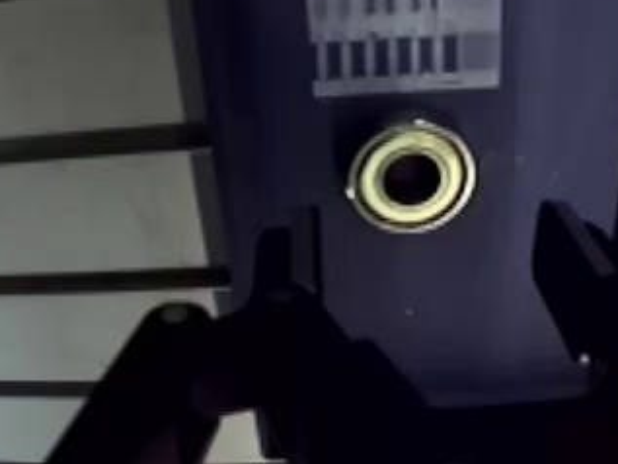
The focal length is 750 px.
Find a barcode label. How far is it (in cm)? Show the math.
Position in the image: (408, 26)
Endpoints: (308, 31), (499, 22)
Size in pixels = √((499 − 308)² + (31 − 22)²) = 191 px
Real size ≈ 5.0 cm
Depth = focal length × real size / size in pixels = 750 × 5.0 / 191 = 19.6 cm
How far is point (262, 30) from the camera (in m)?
0.189
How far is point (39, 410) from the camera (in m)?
0.266
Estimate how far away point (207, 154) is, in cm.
21.4
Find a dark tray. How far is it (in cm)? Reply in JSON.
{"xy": [256, 16], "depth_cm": 18.7}
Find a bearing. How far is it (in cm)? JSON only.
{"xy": [410, 176], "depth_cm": 20.3}
